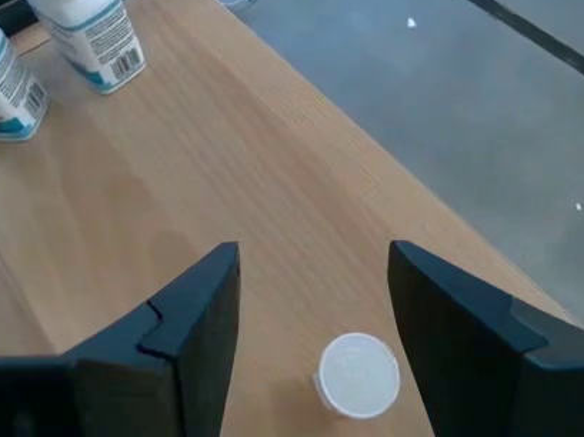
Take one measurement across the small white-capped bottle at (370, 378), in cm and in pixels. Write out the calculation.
True size: about 2.7 cm
Edges: (319, 366), (399, 386)
Apparent size = sqrt((399 - 319)^2 + (386 - 366)^2) = 82 px
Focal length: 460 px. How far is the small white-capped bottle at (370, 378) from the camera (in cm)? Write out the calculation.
Distance = focal length * true size / apparent size = 460 * 2.7 / 82 = 15.1 cm
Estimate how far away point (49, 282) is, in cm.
23.1
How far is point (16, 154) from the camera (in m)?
0.266
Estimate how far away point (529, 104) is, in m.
1.487
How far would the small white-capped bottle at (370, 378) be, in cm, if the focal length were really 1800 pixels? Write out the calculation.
Distance = focal length * true size / apparent size = 1800 * 2.7 / 82 = 59.3 cm
